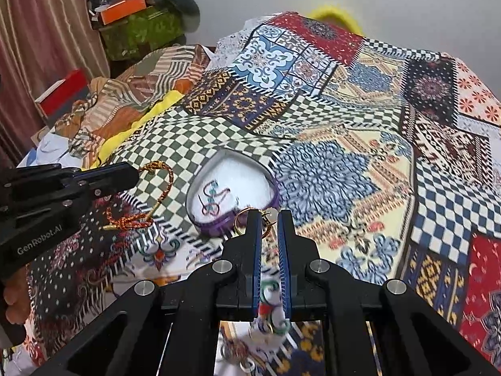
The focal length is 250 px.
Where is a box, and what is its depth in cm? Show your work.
Position in the image: (233, 192)
Edge pixels: (186, 211), (264, 167)
Apparent size = √((264 − 186)² + (211 − 167)²) = 90 px
Real size ≈ 10.1 cm
Depth = focal length × real size ÷ apparent size = 250 × 10.1 ÷ 90 = 28.1 cm
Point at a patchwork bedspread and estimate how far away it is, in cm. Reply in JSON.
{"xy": [353, 148], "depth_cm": 31.4}
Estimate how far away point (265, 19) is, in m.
0.61
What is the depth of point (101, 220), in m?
0.28
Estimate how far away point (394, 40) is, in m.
1.10
